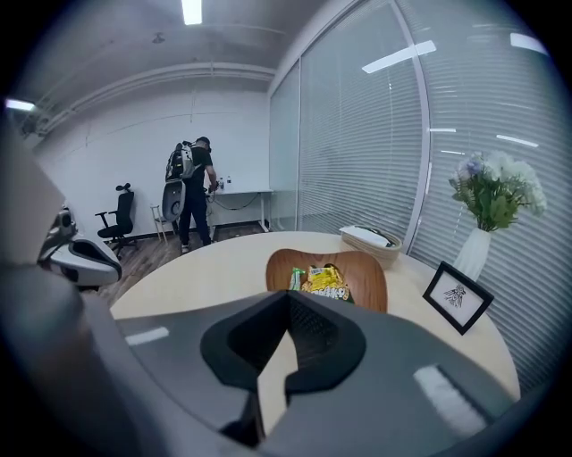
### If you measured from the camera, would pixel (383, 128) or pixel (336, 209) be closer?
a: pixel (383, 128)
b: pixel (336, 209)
a

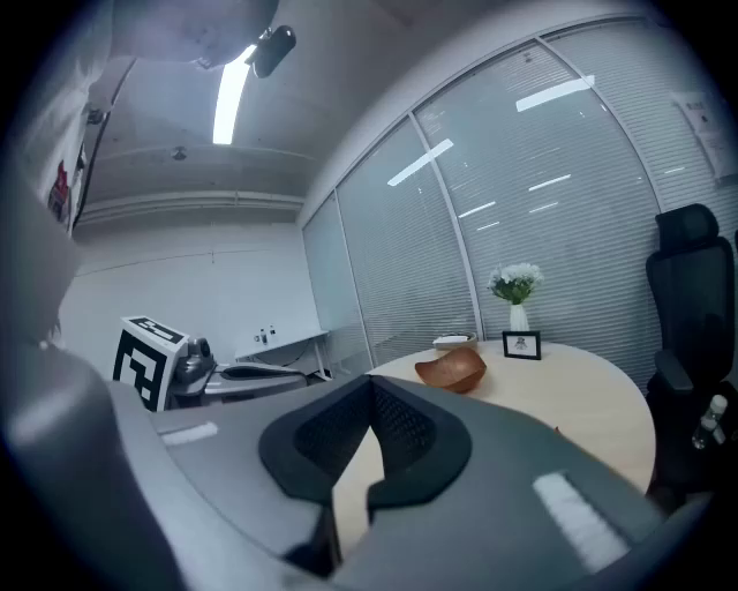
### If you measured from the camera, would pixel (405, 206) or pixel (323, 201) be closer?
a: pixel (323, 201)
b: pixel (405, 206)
b

